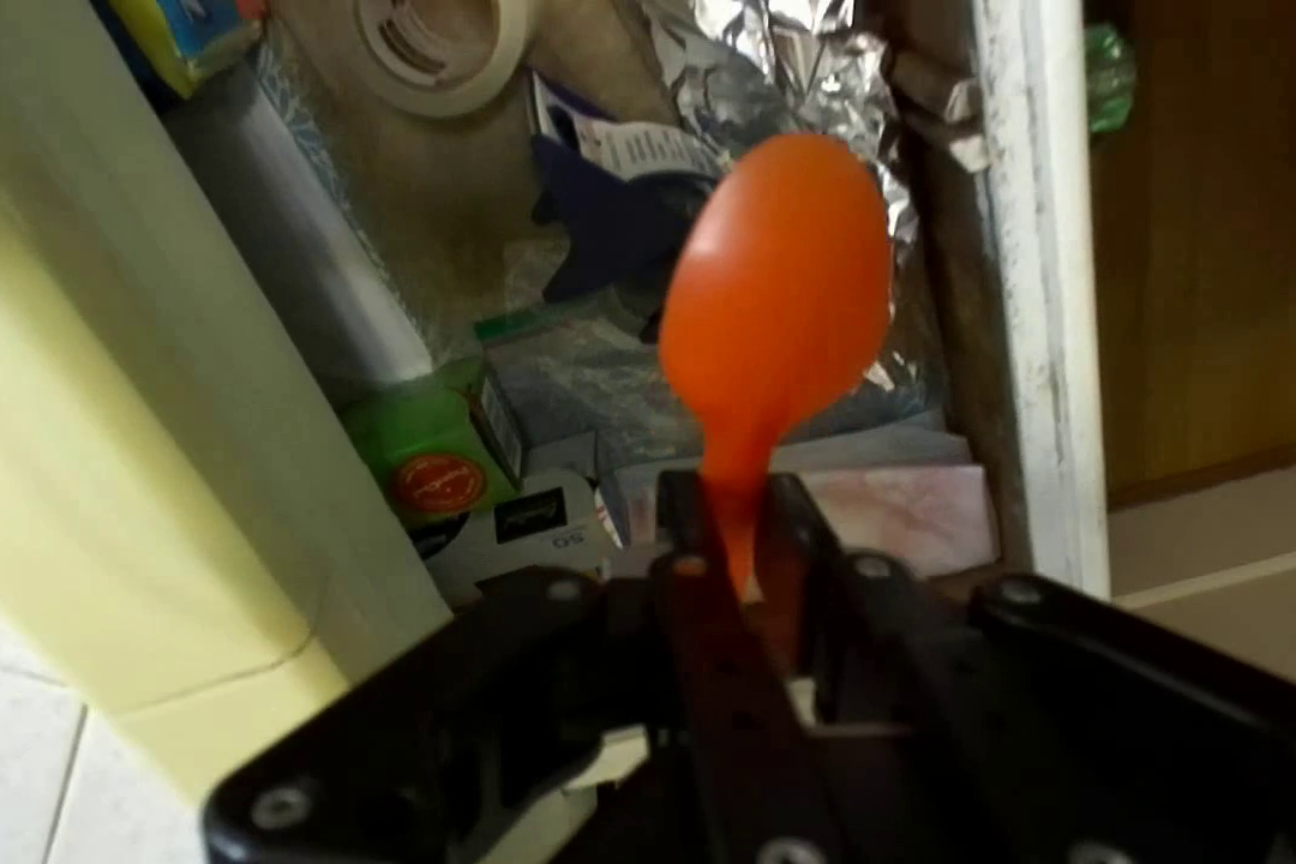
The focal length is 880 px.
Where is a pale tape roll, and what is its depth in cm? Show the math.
Pixel: (433, 76)
Opposite edges: (348, 58), (521, 58)
Apparent span = 521 - 348 = 173 px
Real span ≈ 5.3 cm
Depth = focal length * real span / apparent span = 880 * 5.3 / 173 = 27.0 cm
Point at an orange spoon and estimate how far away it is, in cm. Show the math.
Pixel: (775, 319)
Opposite edges: (666, 299), (839, 395)
Apparent span = sqrt((839 - 666)^2 + (395 - 299)^2) = 198 px
Real span ≈ 3.6 cm
Depth = focal length * real span / apparent span = 880 * 3.6 / 198 = 16.0 cm
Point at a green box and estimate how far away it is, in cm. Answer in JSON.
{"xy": [433, 433], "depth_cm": 33.4}
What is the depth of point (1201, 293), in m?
1.12
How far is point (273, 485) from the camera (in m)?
0.20
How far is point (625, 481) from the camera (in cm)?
41.0
